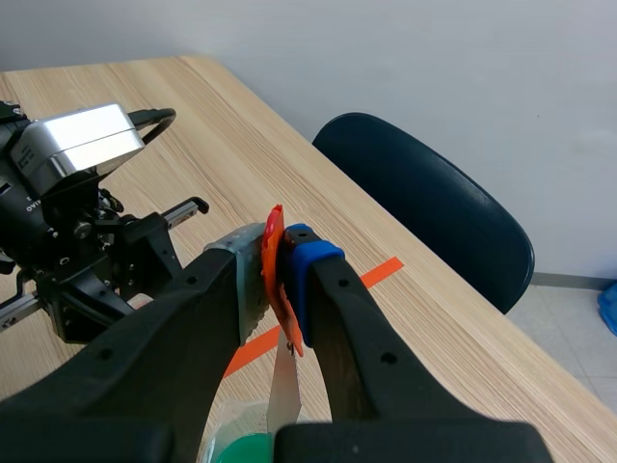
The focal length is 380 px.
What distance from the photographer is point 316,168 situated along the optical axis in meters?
0.65

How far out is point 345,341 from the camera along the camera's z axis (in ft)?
0.24

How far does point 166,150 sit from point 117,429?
0.61 meters

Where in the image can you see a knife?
[284, 391]

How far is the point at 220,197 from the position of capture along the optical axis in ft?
1.81

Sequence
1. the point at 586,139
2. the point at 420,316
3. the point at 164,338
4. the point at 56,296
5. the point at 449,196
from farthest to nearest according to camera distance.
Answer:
1. the point at 586,139
2. the point at 449,196
3. the point at 420,316
4. the point at 56,296
5. the point at 164,338

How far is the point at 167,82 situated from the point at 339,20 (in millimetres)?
385

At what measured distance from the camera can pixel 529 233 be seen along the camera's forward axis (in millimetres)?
1365

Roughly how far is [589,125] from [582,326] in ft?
2.96

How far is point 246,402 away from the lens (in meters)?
0.37

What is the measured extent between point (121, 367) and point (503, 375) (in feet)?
1.64

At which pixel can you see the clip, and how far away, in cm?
(277, 290), 11.9 cm

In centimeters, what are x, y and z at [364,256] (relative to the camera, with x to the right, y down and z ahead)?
(7.1, 3.8, 53.6)

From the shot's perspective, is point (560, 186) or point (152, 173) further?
point (560, 186)

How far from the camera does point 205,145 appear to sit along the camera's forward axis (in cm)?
62.8

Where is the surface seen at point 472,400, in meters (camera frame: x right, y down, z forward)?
(0.179, 0.194, 0.423)

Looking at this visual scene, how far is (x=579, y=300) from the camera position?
161.8cm

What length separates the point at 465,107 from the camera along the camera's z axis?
0.98 metres

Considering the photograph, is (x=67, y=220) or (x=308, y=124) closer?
(x=67, y=220)
